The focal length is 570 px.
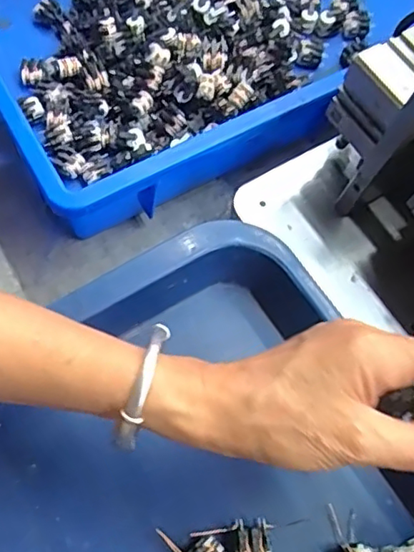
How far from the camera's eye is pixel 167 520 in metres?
0.32

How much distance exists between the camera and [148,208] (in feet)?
1.34

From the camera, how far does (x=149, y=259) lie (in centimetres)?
34.5

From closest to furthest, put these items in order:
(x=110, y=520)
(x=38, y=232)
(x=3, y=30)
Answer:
(x=110, y=520) < (x=38, y=232) < (x=3, y=30)

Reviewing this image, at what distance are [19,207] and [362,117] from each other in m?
0.25

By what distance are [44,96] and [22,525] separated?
0.32 m

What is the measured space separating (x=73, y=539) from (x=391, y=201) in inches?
11.86

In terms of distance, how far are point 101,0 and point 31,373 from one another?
0.34m

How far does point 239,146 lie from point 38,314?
0.21 m

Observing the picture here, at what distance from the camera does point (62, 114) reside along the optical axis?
0.45 metres

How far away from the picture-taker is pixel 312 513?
33.9 centimetres

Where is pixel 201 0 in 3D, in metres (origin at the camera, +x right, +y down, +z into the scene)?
(-0.008, -0.217, 0.467)

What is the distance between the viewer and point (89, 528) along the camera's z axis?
31.3cm

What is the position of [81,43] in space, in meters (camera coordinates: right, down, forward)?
(-0.103, -0.186, 0.458)

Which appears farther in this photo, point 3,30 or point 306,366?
point 3,30

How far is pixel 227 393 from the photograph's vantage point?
0.24 m

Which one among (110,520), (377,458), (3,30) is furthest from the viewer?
(3,30)

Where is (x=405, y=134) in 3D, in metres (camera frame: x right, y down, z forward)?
(0.106, -0.077, 0.337)

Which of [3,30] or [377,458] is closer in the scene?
[377,458]

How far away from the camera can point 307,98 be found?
1.312 ft

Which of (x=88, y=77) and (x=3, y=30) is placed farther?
(x=3, y=30)

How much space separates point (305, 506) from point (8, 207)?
0.967ft

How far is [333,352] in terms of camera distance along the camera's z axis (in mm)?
242
